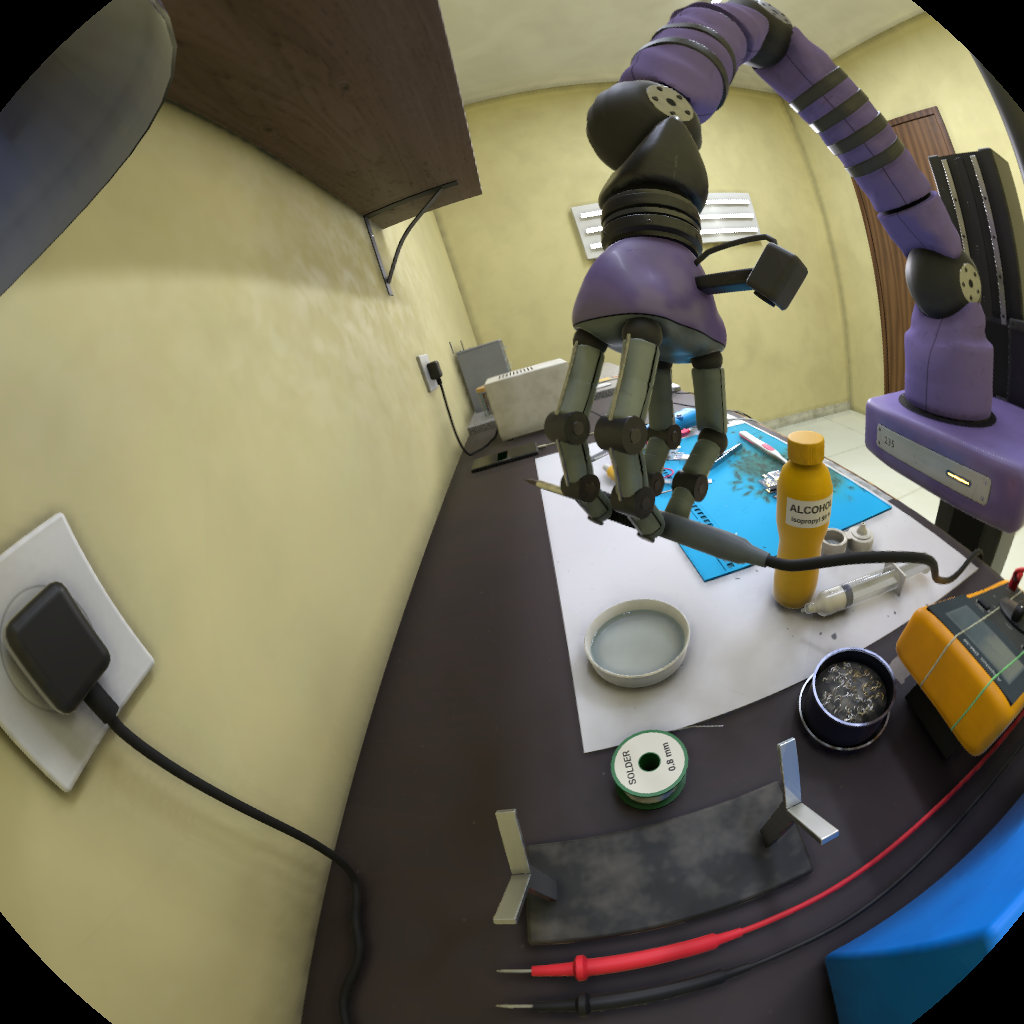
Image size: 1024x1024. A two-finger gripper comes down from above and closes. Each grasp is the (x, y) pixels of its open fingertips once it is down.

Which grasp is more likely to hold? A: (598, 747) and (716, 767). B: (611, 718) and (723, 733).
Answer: A

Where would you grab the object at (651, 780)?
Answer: [[596, 781], [703, 766]]

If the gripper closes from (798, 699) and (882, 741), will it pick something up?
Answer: Yes

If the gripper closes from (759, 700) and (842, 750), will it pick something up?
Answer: No

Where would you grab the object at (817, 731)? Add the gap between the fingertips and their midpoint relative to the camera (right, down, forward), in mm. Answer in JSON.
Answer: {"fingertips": [[795, 682], [892, 732]], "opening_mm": 82, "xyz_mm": [210, 124, 162]}

